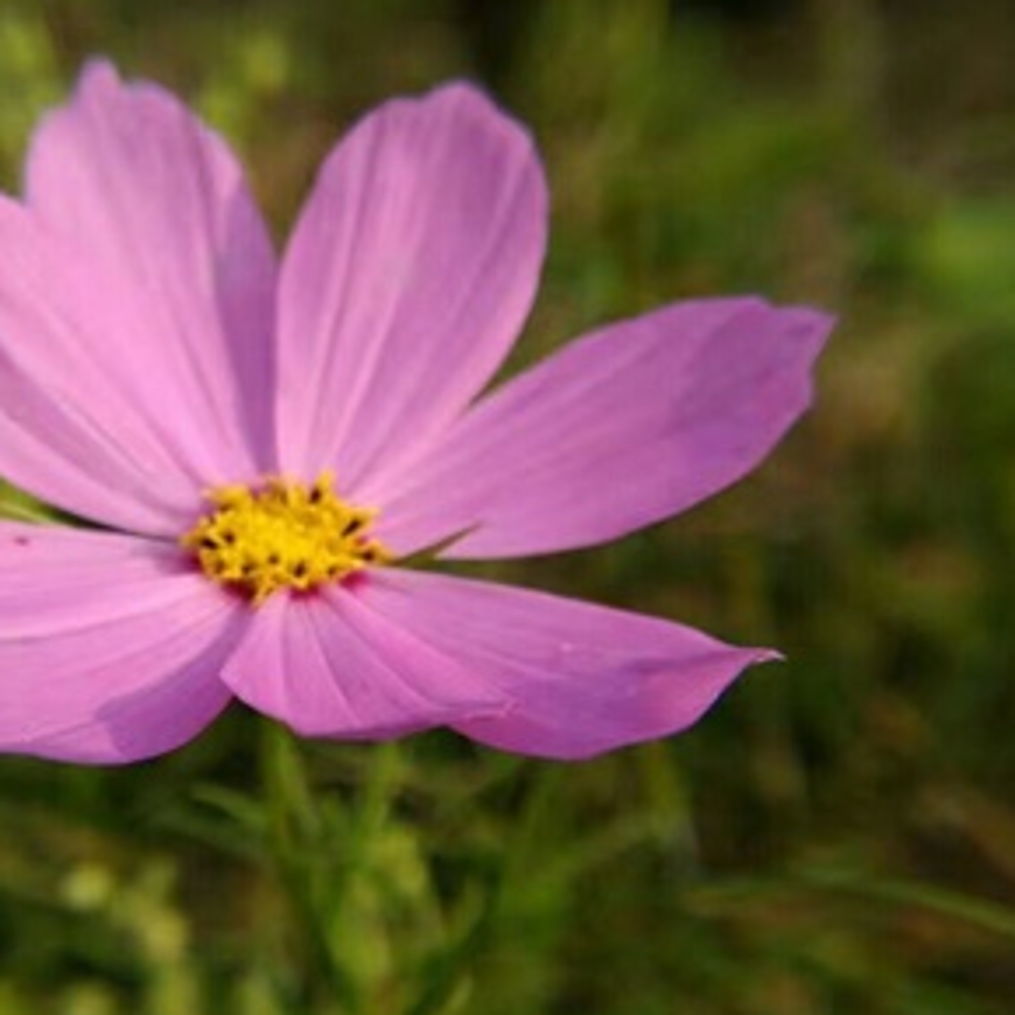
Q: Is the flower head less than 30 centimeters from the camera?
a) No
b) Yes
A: b
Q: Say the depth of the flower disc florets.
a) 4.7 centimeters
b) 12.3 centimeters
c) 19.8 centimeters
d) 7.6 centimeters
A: c
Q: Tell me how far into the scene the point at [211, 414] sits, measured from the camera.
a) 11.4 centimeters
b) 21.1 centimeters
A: b
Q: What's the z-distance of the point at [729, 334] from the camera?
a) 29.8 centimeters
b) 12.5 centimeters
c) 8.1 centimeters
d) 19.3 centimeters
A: d
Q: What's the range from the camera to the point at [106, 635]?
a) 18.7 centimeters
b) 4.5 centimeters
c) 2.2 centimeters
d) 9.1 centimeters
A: a
